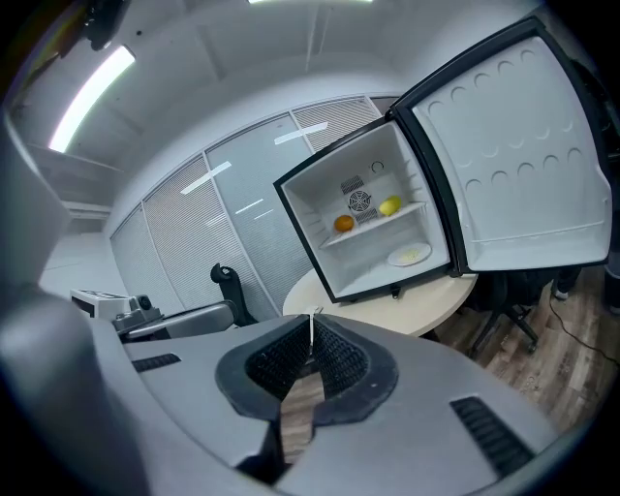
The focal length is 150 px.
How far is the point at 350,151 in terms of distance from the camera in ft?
1.314

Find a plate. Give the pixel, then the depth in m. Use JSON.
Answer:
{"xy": [410, 255], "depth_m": 0.461}

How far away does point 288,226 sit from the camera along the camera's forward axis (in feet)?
5.100

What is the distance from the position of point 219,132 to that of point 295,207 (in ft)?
6.645

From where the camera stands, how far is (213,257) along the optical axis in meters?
1.493

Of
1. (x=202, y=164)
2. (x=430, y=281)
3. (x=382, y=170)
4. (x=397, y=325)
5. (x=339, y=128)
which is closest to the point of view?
(x=397, y=325)

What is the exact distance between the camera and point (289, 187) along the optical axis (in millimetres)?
470

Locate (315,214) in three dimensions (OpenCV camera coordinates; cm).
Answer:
(1.9, -12.4, 60.0)

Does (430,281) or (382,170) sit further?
(382,170)

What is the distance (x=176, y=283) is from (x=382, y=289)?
2.224m

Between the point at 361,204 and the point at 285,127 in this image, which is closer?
the point at 361,204

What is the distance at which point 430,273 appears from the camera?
14.49 inches

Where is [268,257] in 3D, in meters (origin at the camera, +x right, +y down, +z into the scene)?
(-0.448, 0.138, 1.531)

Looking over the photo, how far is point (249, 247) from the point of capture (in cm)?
151.4

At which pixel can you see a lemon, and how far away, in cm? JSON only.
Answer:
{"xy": [389, 205], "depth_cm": 42.3}

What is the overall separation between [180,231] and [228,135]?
134.6 cm

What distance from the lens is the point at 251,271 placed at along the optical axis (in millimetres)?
1522

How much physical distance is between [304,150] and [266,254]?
4.252 ft

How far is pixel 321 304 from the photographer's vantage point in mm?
595

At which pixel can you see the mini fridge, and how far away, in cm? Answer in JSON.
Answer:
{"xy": [308, 218], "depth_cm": 53.1}
